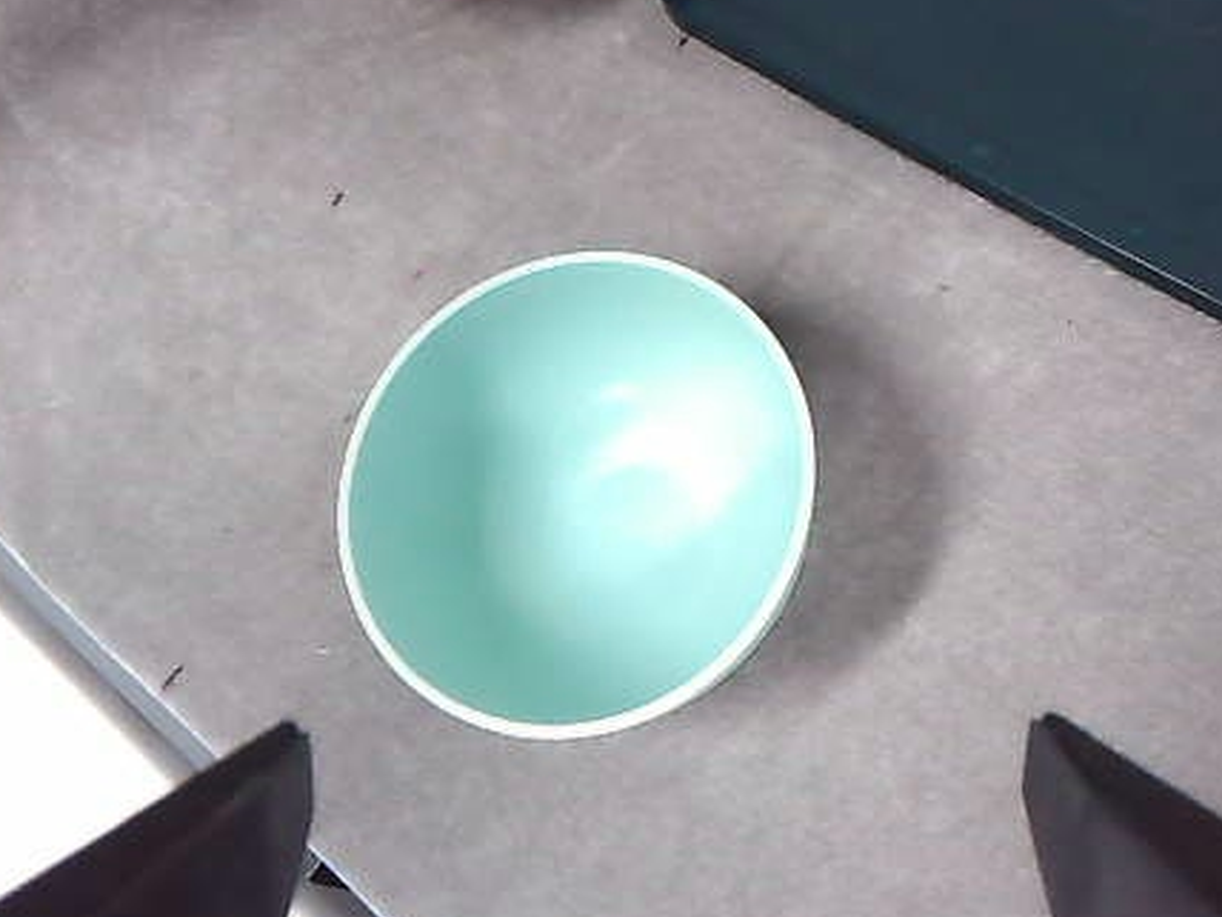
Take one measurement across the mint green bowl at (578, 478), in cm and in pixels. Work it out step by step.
Physical size ≈ 11.9 cm
Edge pixels: (341, 495), (812, 495)
Apparent size = 812 − 341 = 471 px
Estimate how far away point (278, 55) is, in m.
0.444
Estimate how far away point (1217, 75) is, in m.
0.348
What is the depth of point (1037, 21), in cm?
36.8
